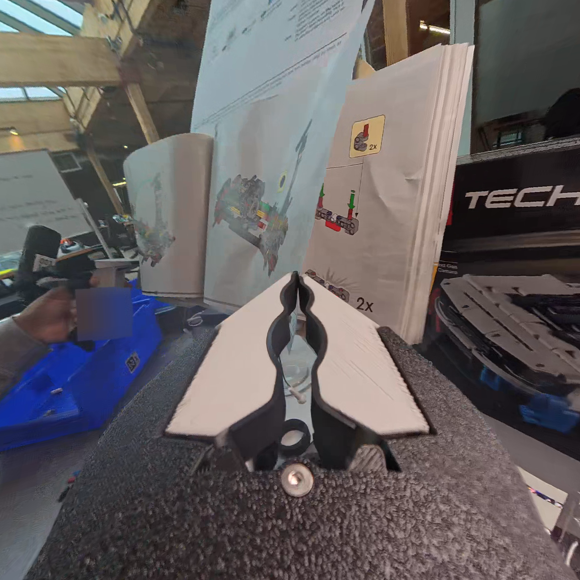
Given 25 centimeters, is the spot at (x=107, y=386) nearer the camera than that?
No
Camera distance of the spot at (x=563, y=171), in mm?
~170 millimeters
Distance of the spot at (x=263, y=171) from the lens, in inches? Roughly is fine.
~10 inches
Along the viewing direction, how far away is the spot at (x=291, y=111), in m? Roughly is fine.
~0.24 meters
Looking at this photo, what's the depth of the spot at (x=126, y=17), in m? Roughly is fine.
~4.15 meters
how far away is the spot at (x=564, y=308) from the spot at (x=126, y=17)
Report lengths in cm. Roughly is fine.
~603 centimeters
